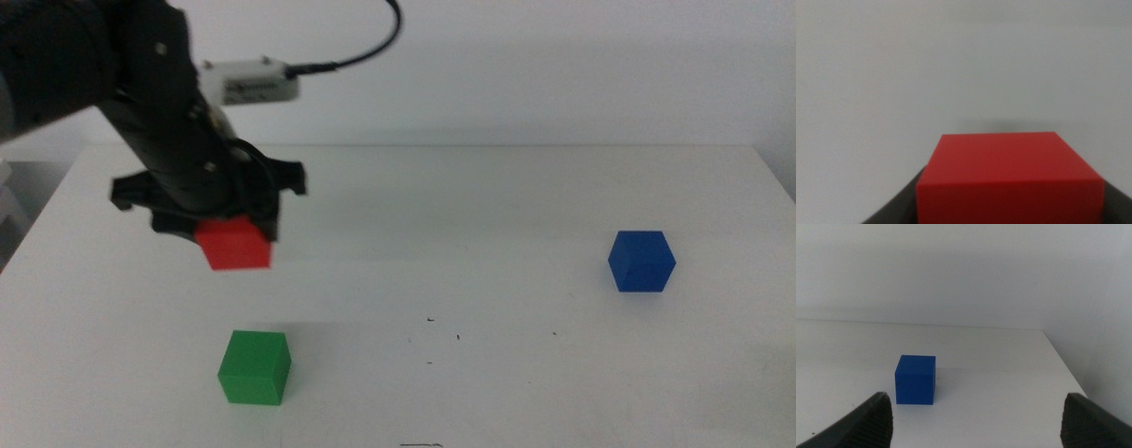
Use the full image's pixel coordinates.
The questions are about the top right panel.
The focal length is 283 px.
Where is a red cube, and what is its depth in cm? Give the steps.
Position in the image: (1010, 177)
Edge pixels: (920, 177), (1101, 177)
Size in the image = 1101 - 920 = 181 px
Real size: about 6.3 cm
Distance from the camera = focal length * real size / size in the image = 283 * 6.3 / 181 = 9.9 cm
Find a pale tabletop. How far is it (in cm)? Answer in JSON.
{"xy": [984, 73], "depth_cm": 24.7}
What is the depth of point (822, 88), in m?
0.240
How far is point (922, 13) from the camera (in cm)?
24.3
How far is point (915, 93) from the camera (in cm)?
24.4
